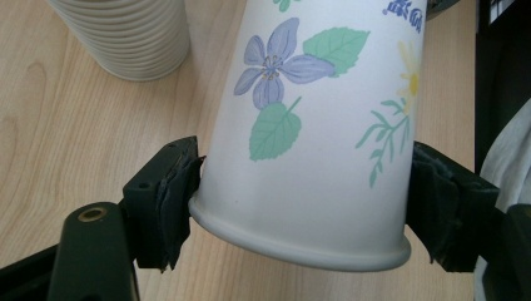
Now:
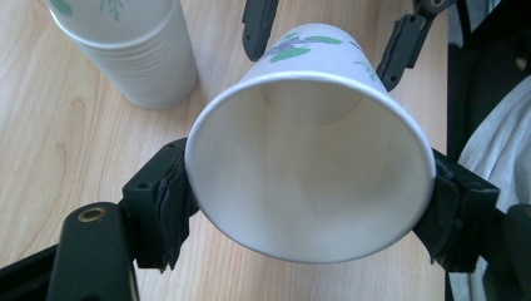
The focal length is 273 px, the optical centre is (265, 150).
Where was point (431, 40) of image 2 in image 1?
[457, 23]
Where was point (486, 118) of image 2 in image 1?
[517, 113]
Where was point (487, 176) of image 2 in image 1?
[523, 177]
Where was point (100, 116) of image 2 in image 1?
[66, 86]
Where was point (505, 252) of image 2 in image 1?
on the gripper
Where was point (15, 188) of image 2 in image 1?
out of view
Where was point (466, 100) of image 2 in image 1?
[491, 94]
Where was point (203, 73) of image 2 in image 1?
[197, 42]
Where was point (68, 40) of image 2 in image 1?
out of view
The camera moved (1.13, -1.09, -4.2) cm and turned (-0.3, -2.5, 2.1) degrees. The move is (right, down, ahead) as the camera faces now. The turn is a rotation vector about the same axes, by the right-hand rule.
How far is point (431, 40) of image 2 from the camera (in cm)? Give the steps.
Match in image 1: (457, 23)
Lens distortion: small
Without the rotation = (457, 23) rotated by (0.3, 2.5, -2.1) degrees = (471, 10)
Parallax in x = 471 - 431 = 40 px
Pixels from centre = 471 - 265 = 206 px
Depth = (focal length * move right - pixels from centre * move ahead) / parallax = (273 * 1.13 - 206 * (-4.2)) / 40 = (308.49 - (-865.2)) / 40 = 1173.69 / 40 = 29.3 cm
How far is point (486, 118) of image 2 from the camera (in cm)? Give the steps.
Match in image 1: (517, 113)
Lens distortion: small
Without the rotation = (517, 113) rotated by (0.3, 2.5, -2.1) degrees = (539, 100)
Parallax in x = 539 - 486 = 53 px
Pixels from centre = 539 - 265 = 274 px
Depth = (focal length * move right - pixels from centre * move ahead) / parallax = (273 * 1.13 - 274 * (-4.2)) / 53 = (308.49 - (-1150.8)) / 53 = 1459.29 / 53 = 27.5 cm
